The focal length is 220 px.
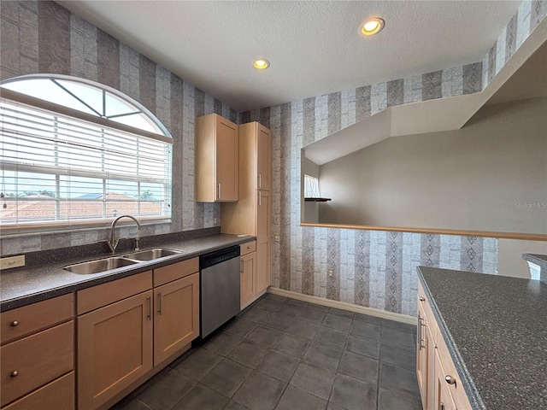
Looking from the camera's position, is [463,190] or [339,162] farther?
[339,162]

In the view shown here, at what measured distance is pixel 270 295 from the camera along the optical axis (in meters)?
3.22

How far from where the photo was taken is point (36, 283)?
3.90 feet

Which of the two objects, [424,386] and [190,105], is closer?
[424,386]

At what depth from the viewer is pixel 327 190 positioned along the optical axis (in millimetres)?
4840

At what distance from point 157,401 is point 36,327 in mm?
939

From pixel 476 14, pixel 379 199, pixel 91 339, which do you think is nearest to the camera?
pixel 91 339

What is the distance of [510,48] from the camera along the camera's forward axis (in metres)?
1.66

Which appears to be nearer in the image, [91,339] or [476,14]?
[91,339]

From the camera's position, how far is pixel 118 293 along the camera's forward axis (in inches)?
55.9

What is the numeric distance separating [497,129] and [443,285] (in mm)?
3641

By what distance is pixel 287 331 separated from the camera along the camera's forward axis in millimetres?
2322

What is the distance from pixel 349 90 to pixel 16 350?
3503mm

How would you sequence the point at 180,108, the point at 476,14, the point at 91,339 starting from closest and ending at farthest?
1. the point at 91,339
2. the point at 476,14
3. the point at 180,108

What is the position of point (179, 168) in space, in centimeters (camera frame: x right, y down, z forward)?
(-108, -42, 251)

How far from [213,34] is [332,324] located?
3100mm

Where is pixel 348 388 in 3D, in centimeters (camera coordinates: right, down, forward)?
(56, 137, 162)

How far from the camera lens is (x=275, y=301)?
3053 mm

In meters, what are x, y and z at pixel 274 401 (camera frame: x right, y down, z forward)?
(0.01, 1.36, 1.51)

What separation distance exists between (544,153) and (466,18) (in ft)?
9.38

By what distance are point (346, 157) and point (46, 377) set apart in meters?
4.83

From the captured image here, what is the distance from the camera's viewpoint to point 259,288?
9.87 feet

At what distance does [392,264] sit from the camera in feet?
8.56
